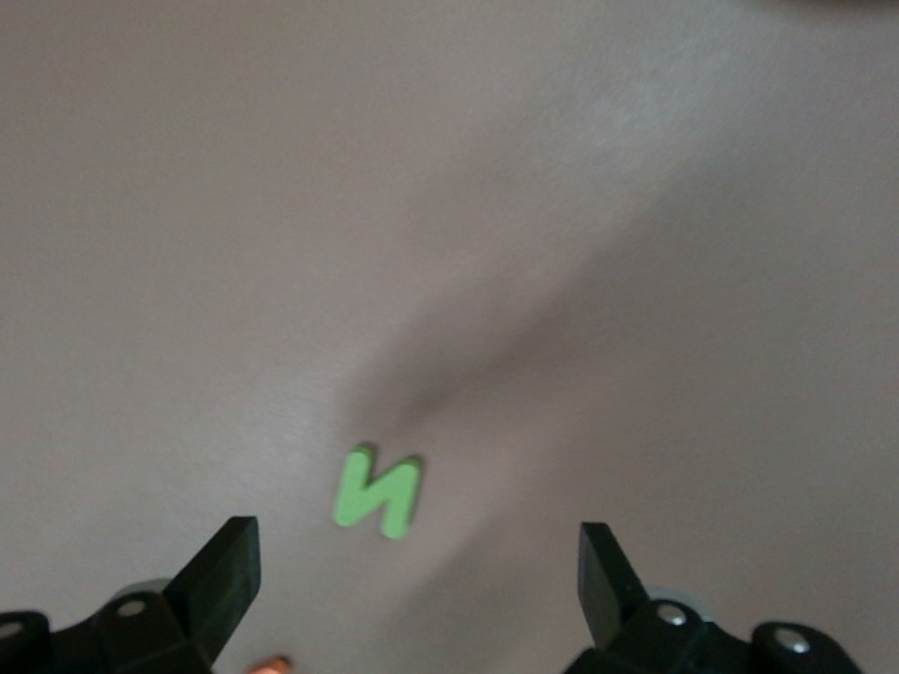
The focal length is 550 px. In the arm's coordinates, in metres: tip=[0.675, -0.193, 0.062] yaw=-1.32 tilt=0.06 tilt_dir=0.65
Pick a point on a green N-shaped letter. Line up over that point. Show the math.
Green N-shaped letter: pixel (363, 494)
Spot straight below the gripper: (433, 485)
Gap right in the image ≈ -0.028 m
Gap up in the image ≈ -0.001 m
Image right, in the arm's axes = (cos(yaw), sin(yaw)) = (cos(-1.32), sin(-1.32)) = (0.248, -0.969)
Image up, in the arm's axes = (-sin(yaw), cos(yaw)) = (0.969, 0.248)
Move = gap right * image right + gap up * image up = -0.028 * (0.248, -0.969) + (-0.001) * (0.969, 0.248) = (-0.008, 0.027) m
Goal = tip + move = (0.675, -0.193) + (-0.008, 0.027) = (0.667, -0.166) m
Distance to move = sqrt((-0.008)^2 + 0.027^2) = 0.028 m
Lined up before the move (within 0.02 m)? 0.028 >= 0.02, so no
